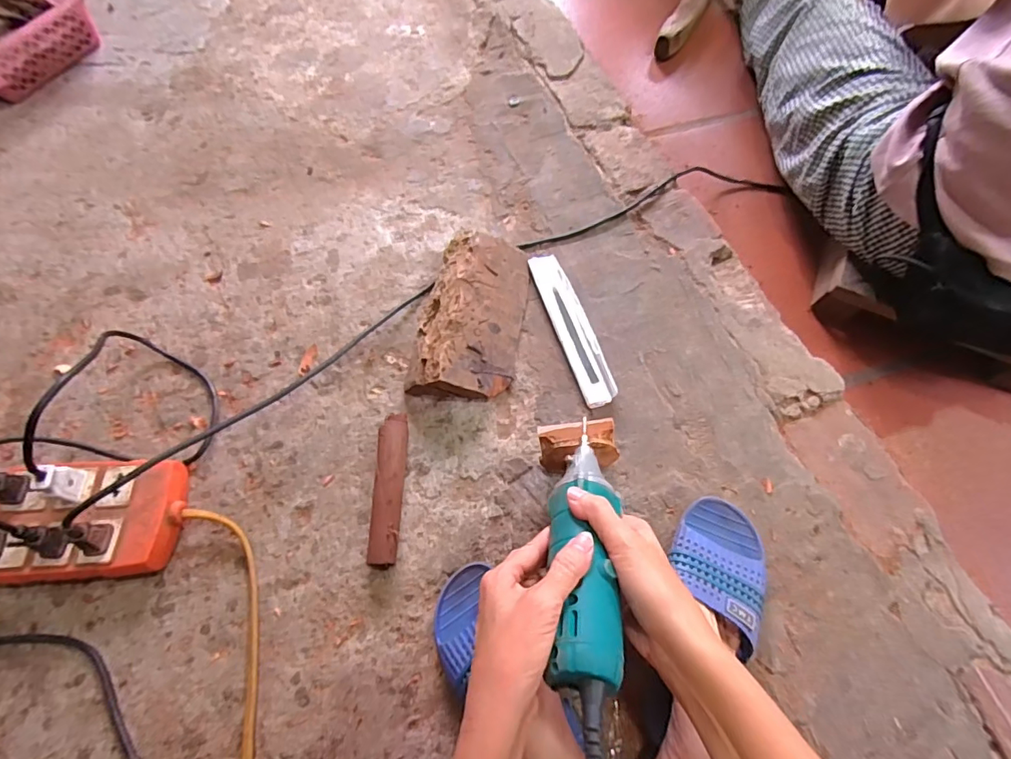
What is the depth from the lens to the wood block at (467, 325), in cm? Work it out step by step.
Edge pixels: (488, 234), (455, 396)
Actual size across the line of sight ≈ 19.8 cm
Size in the image = √((488 - 455)² + (396 - 234)²) = 165 px
Focal length ≈ 500 px
Distance = focal length × actual size / size in the image = 500 × 19.8 / 165 = 60.0 cm
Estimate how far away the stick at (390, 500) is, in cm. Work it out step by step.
Edge pixels: (395, 414), (381, 568)
Actual size across the line of sight ≈ 16.1 cm
Size in the image = √((395 - 381)² + (568 - 414)²) = 155 px
Distance = focal length × actual size / size in the image = 500 × 16.1 / 155 = 51.9 cm
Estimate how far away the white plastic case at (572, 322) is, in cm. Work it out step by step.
Edge pixels: (541, 255), (605, 405)
Actual size across the line of sight ≈ 20.0 cm
Size in the image = √((605 - 541)² + (405 - 255)²) = 163 px
Distance = focal length × actual size / size in the image = 500 × 20.0 / 163 = 61.3 cm
